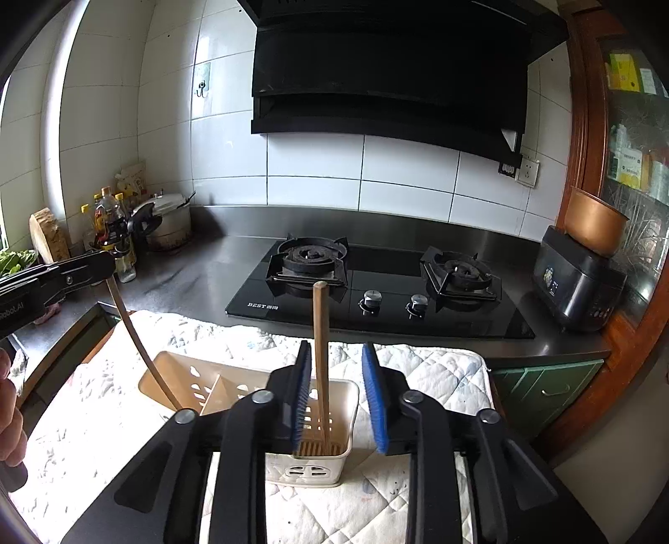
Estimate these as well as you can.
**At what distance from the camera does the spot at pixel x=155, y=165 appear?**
82.9cm

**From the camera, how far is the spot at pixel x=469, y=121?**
60.1cm

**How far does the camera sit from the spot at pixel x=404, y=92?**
57.4cm

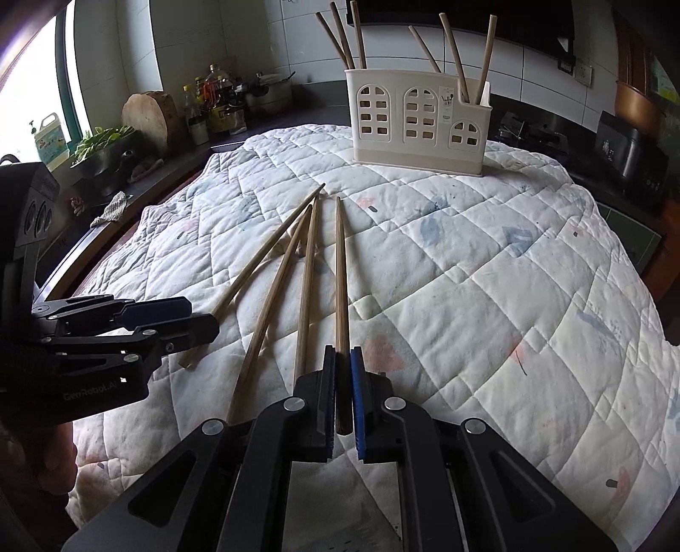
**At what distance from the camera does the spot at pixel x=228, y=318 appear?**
17.9cm

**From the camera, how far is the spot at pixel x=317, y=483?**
10.3cm

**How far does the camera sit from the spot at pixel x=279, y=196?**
29.6cm

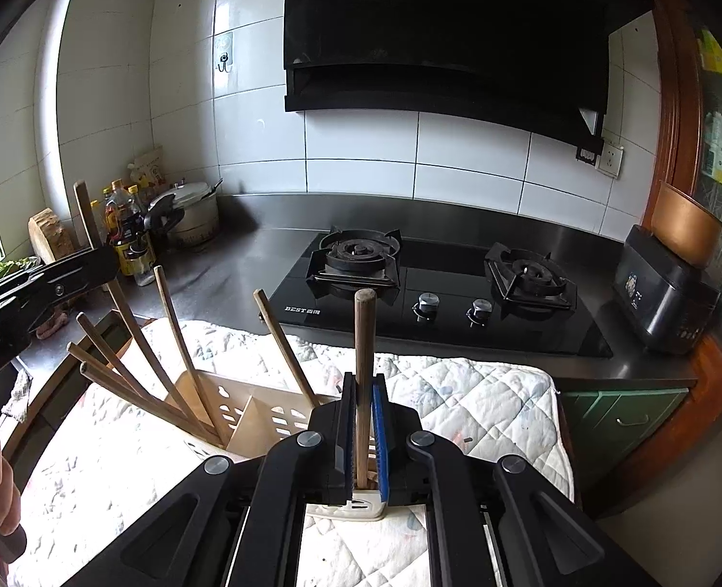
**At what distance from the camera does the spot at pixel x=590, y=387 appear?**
42.6cm

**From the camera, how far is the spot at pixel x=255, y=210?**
92.8cm

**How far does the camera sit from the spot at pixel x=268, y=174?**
88.4cm

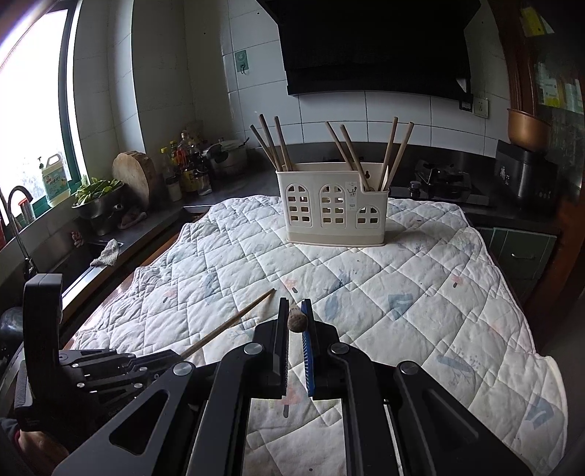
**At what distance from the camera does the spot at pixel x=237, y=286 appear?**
35.4cm

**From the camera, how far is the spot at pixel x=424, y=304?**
26.7cm

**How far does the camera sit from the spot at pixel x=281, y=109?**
104.7cm

